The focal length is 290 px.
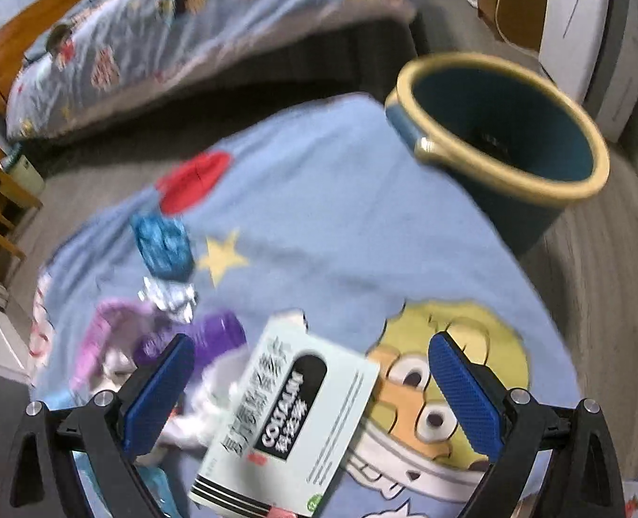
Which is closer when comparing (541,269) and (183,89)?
(541,269)

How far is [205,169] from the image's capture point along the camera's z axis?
27.5 cm

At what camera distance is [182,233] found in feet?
0.772

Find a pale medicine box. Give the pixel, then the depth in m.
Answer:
[286, 440], 0.134 m

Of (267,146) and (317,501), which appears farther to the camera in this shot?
(267,146)

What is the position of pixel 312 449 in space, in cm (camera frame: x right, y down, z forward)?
(-0.3, 10.5, 13.5)

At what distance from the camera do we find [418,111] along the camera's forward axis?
23.2 centimetres

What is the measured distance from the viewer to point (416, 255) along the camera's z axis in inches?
7.96

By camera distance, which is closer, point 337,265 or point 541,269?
point 337,265

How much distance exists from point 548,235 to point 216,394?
1.911 ft

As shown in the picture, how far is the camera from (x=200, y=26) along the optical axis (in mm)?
399

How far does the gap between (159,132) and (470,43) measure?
4.105ft

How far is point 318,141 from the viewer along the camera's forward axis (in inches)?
10.61

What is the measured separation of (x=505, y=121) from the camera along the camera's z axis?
0.338m

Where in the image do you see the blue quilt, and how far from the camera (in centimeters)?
(339, 242), 22.0 centimeters

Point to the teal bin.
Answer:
[505,138]

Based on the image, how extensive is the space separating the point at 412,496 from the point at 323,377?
0.100 metres

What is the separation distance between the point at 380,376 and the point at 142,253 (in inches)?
8.75

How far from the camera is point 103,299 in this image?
23.7 centimetres

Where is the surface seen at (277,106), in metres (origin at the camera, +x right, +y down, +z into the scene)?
(-0.111, -0.417, 0.710)
